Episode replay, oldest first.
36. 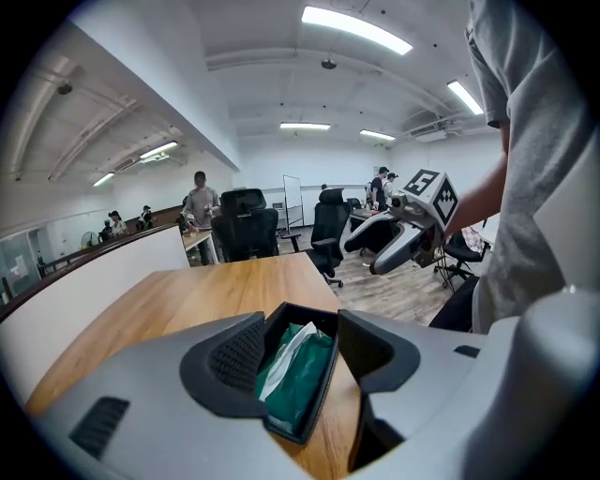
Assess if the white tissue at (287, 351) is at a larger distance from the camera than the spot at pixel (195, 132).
no
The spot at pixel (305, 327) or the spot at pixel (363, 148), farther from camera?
the spot at pixel (363, 148)
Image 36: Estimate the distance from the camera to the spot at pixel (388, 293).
approx. 4.6 feet
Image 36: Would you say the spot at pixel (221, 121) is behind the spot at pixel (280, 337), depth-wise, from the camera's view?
yes
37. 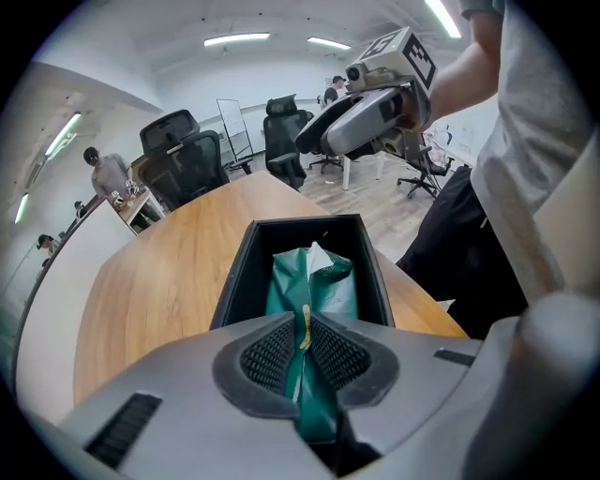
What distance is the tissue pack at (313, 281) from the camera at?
approx. 0.4 feet
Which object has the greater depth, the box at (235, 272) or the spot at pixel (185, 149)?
the spot at pixel (185, 149)
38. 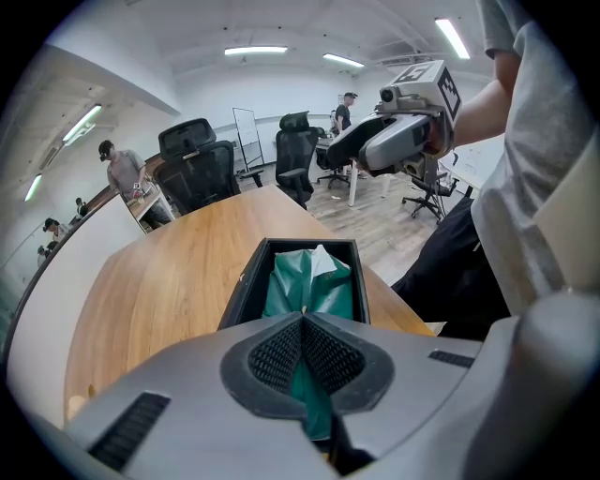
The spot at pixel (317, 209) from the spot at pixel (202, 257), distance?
approx. 5.7 feet
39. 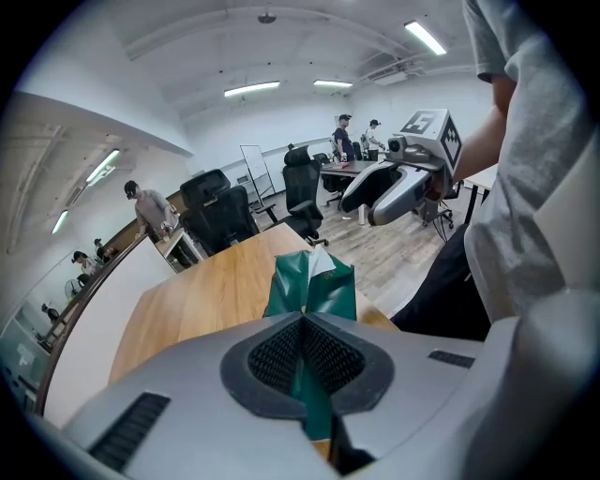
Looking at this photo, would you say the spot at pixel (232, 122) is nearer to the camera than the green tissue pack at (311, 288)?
no
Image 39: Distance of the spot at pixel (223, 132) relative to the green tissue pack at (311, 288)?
approx. 16.2 feet
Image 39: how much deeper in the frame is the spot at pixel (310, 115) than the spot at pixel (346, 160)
approx. 4.2 feet
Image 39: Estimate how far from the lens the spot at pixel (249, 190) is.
approx. 13.6 feet
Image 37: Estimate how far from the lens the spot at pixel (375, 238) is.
approx. 4.0 feet
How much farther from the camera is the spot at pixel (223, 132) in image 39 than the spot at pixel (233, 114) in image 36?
1.6 feet
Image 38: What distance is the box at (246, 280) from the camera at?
approx. 0.5 feet
